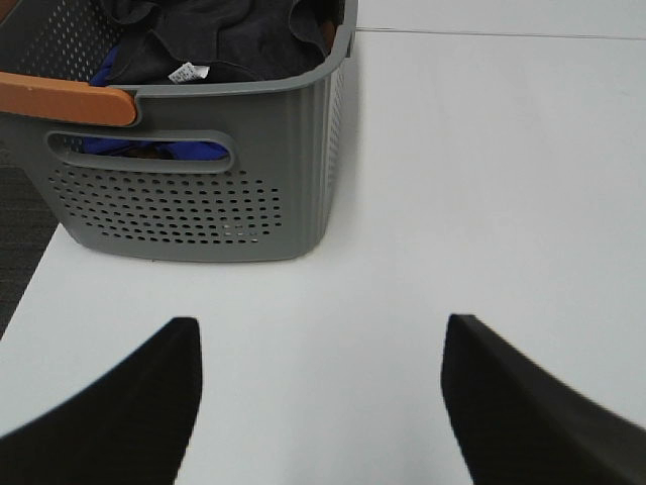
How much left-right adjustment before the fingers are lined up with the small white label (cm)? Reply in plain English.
The left-right offset of the small white label with respect to the end effector is 11.9cm to the left.
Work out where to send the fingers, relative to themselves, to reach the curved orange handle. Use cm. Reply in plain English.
To touch the curved orange handle, the robot must shift its gripper 14.5cm to the left, 3.4cm up and 19.7cm forward.
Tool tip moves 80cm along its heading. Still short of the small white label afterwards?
nope
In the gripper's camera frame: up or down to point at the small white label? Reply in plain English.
Aiming the end effector at the small white label requires, in the camera image, a move up.
